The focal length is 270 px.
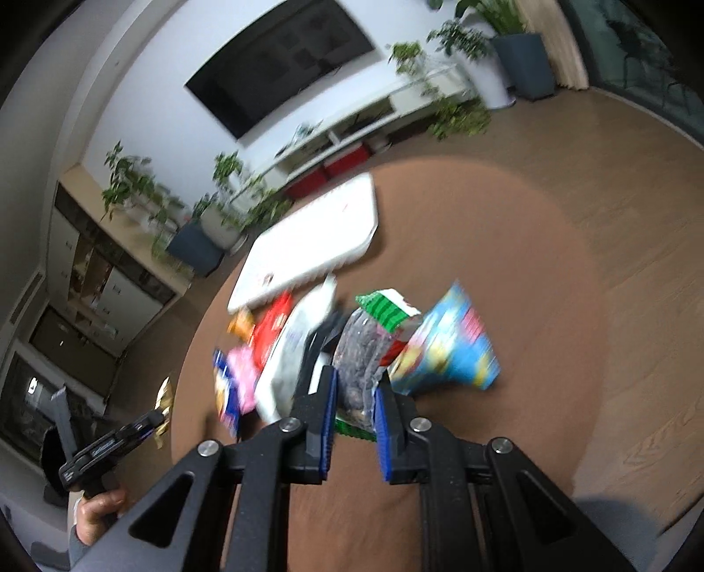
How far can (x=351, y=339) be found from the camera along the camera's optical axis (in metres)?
0.12

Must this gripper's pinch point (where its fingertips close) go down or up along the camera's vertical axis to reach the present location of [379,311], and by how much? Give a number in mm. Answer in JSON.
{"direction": "up", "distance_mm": 34}

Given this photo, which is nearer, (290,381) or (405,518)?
(405,518)

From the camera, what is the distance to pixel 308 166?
186.5cm

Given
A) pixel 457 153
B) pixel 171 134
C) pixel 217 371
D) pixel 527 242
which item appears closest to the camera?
pixel 527 242

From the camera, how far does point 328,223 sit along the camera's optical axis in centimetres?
43.6

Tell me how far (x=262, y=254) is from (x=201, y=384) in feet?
0.90

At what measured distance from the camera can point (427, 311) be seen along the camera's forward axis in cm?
23.3

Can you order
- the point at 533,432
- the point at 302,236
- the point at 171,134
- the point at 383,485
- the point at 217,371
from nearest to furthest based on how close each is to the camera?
the point at 533,432 → the point at 383,485 → the point at 217,371 → the point at 302,236 → the point at 171,134

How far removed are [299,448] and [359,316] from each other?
63mm

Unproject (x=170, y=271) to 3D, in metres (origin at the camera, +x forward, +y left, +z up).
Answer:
(2.599, 2.104, 0.372)

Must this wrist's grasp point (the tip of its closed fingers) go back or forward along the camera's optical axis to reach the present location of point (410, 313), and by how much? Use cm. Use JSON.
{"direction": "back", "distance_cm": 3.5}

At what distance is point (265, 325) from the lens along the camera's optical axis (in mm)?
287

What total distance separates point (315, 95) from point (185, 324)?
2.28 meters

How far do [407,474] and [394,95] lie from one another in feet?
6.49

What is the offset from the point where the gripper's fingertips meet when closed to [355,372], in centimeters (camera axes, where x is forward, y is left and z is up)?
(-1.9, -0.1, 0.8)

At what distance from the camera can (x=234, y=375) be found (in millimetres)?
297

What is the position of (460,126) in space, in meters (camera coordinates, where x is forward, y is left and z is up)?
(1.375, -0.714, 1.162)

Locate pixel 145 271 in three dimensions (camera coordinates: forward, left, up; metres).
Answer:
(2.483, 2.441, 0.384)

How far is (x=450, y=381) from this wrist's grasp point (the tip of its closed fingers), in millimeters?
90

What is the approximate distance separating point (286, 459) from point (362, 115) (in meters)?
2.18

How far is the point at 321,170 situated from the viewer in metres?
1.92

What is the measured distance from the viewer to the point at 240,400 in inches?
10.55

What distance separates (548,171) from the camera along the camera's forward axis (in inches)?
33.52

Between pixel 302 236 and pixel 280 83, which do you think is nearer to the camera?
pixel 302 236

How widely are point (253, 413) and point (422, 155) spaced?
1670mm
